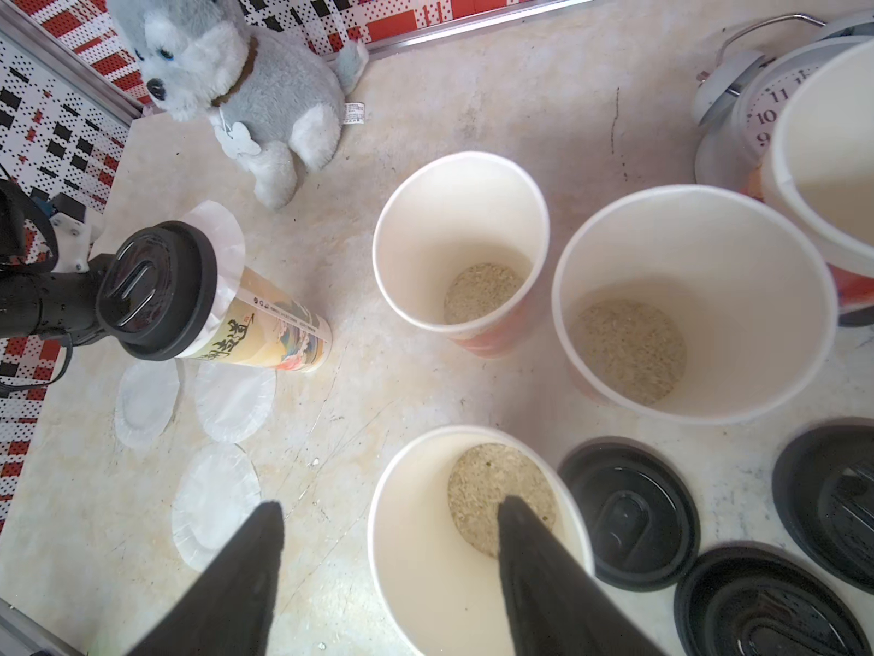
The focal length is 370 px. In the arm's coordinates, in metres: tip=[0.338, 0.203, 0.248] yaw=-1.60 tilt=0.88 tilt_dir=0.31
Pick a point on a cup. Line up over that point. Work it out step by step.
Cup: at (464, 215)
Going straight down, the gripper lands at: (484, 491)
Gap right in the picture ≈ 0.011 m, after correcting for the viewing angle (in raw pixels, the point is left of the landing spot)
Gap up in the picture ≈ 0.152 m
Picture right, in the arm's axes = (cos(yaw), sin(yaw)) = (cos(-1.60), sin(-1.60)) = (-0.029, -1.000)
Picture up, in the arm's axes = (-sin(yaw), cos(yaw)) = (1.000, -0.029)
Move = gap right * picture right + gap up * picture up = 0.011 * (-0.029, -1.000) + 0.152 * (1.000, -0.029) = (0.152, -0.015) m
New position = tip + move = (0.338, 0.203) + (0.152, -0.015) = (0.490, 0.188) m
Distance to move = sqrt(0.152^2 + (-0.015)^2) = 0.153 m
Lined up before moving (within 0.02 m)? 0.153 >= 0.02, so no
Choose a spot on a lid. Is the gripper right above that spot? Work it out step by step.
Lid: at (631, 497)
Going straight down, the gripper lands at: (484, 491)
Gap right in the picture ≈ 0.092 m
Gap up in the picture ≈ -0.003 m
Picture right, in the arm's axes = (cos(yaw), sin(yaw)) = (cos(-1.60), sin(-1.60)) = (-0.029, -1.000)
Picture up, in the arm's axes = (-sin(yaw), cos(yaw)) = (1.000, -0.029)
Move = gap right * picture right + gap up * picture up = 0.092 * (-0.029, -1.000) + (-0.003) * (1.000, -0.029) = (-0.006, -0.092) m
New position = tip + move = (0.338, 0.203) + (-0.006, -0.092) = (0.332, 0.111) m
Distance to move = sqrt((-0.006)^2 + (-0.092)^2) = 0.092 m
Lined up (within 0.02 m)? 0.092 >= 0.02, so no
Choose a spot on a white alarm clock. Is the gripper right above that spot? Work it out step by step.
White alarm clock: at (744, 94)
Going straight down, the gripper lands at: (484, 491)
Gap right in the picture ≈ 0.200 m
Gap up in the picture ≈ 0.245 m
Picture right, in the arm's axes = (cos(yaw), sin(yaw)) = (cos(-1.60), sin(-1.60)) = (-0.029, -1.000)
Picture up, in the arm's axes = (-sin(yaw), cos(yaw)) = (1.000, -0.029)
Move = gap right * picture right + gap up * picture up = 0.200 * (-0.029, -1.000) + 0.245 * (1.000, -0.029) = (0.239, -0.207) m
New position = tip + move = (0.338, 0.203) + (0.239, -0.207) = (0.577, -0.004) m
Distance to move = sqrt(0.239^2 + (-0.207)^2) = 0.316 m
Lined up (within 0.02 m)? 0.316 >= 0.02, so no
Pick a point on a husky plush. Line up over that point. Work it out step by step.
Husky plush: at (226, 71)
Going straight down, the gripper lands at: (484, 491)
Gap right in the picture ≈ -0.191 m
Gap up in the picture ≈ 0.333 m
Picture right, in the arm's axes = (cos(yaw), sin(yaw)) = (cos(-1.60), sin(-1.60)) = (-0.029, -1.000)
Picture up, in the arm's axes = (-sin(yaw), cos(yaw)) = (1.000, -0.029)
Move = gap right * picture right + gap up * picture up = -0.191 * (-0.029, -1.000) + 0.333 * (1.000, -0.029) = (0.339, 0.181) m
New position = tip + move = (0.338, 0.203) + (0.339, 0.181) = (0.677, 0.384) m
Distance to move = sqrt(0.339^2 + 0.181^2) = 0.384 m
Lined up before moving (within 0.02 m)? 0.384 >= 0.02, so no
